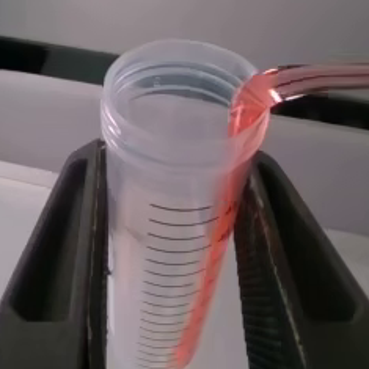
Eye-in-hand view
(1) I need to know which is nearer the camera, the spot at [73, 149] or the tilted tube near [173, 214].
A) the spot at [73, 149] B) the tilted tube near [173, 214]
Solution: B)
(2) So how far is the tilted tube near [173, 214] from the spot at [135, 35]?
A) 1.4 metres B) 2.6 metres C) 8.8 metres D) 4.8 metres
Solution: A)
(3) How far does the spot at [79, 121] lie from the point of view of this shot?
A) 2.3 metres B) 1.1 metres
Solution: B)
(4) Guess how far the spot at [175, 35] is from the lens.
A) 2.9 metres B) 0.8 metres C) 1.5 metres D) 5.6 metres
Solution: C)
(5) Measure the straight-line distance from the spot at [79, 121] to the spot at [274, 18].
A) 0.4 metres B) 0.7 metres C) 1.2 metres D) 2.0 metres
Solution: B)
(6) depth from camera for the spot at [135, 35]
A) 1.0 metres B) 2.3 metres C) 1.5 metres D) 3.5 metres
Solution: C)
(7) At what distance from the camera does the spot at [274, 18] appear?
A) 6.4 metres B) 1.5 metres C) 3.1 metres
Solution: B)
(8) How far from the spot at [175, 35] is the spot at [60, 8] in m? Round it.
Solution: 0.4 metres
